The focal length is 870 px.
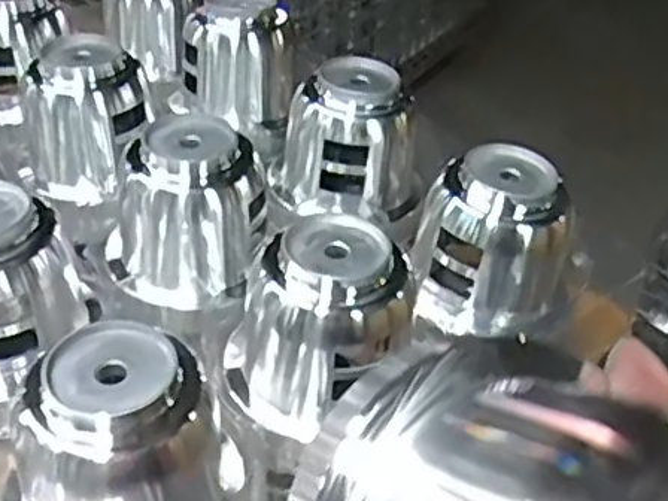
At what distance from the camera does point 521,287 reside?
0.422 meters

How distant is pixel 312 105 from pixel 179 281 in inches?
4.68

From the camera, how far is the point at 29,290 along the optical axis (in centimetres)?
37.4

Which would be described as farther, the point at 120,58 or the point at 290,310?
the point at 120,58

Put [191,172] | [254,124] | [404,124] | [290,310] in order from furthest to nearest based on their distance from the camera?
[254,124]
[404,124]
[191,172]
[290,310]

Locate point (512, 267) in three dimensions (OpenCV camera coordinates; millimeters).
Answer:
(86, 8, 416)

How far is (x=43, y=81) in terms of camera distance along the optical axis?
18.73 inches

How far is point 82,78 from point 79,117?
2.2 cm

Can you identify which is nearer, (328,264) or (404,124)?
(328,264)

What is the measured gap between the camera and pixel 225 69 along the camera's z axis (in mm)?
548

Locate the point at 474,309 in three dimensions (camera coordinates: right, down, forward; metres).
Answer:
(0.069, 0.029, 0.423)

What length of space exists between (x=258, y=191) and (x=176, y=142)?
0.155 feet

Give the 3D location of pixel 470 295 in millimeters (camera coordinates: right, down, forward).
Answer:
(66, 22, 418)

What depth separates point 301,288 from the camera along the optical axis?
1.137 feet

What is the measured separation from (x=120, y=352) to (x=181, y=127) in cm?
15.7

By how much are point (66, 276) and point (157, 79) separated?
26.7 cm

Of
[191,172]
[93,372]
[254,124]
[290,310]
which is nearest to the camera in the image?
[93,372]

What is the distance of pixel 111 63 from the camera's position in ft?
1.592

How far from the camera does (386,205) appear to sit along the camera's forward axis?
497mm

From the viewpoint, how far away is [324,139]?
1.559ft

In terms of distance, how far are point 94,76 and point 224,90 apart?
0.097 metres

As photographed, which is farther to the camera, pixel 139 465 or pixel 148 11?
pixel 148 11

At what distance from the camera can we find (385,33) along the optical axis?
2642mm
